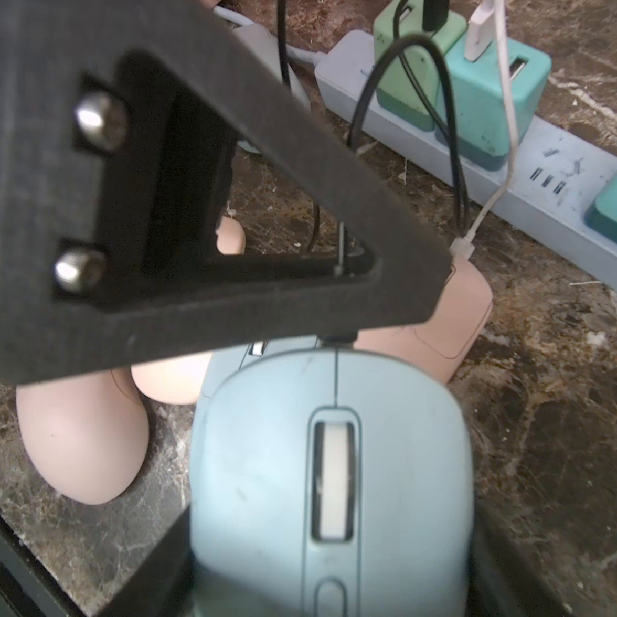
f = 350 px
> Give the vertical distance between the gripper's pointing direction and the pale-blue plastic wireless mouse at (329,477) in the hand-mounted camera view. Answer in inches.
1.2 up
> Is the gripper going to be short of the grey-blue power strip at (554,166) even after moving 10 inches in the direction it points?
No
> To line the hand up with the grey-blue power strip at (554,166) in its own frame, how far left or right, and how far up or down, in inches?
4.4 to the right / 2.5 up
